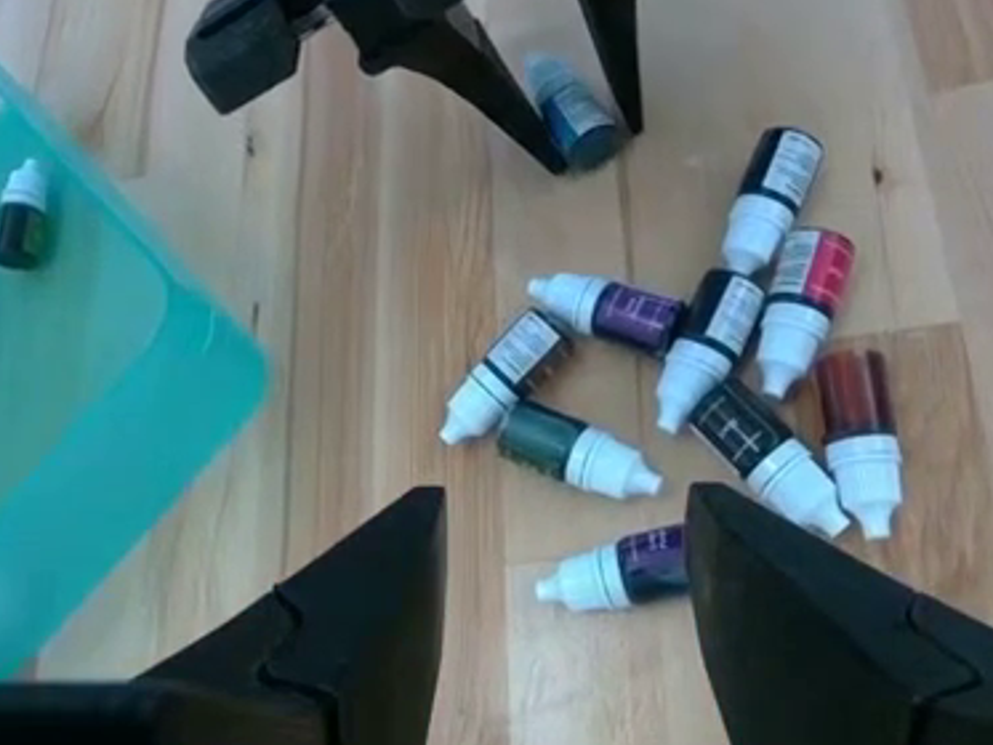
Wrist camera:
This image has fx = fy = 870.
the small vial at x=749, y=437 offset from gripper (L/R) (cm)	right 5.7
the small vial at x=749, y=437 approach-axis distance ahead of gripper (cm)	11.2
claw tip to the small dark food coloring bottle at x=531, y=347 distance (cm)	14.9
